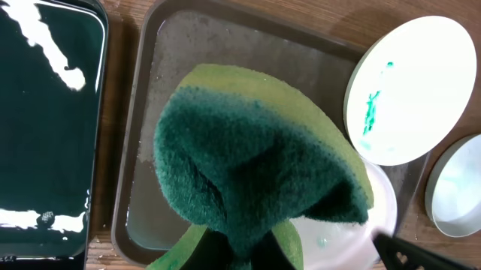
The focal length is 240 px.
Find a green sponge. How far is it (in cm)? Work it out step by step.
Position in the image: (259, 165)
Edge pixels: (215, 230), (310, 101)
Size in pixels = sqrt((310 - 215)^2 + (230 - 101)^2) = 160 px
Physical size ≈ 5.1 cm
Distance from the camera = focal length * physical size / size in pixels = 240 * 5.1 / 160 = 7.7 cm
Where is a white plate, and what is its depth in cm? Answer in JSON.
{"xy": [416, 67], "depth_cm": 31.2}
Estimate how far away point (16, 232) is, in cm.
24.2
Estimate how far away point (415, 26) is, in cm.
26.7
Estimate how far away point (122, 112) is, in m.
0.247
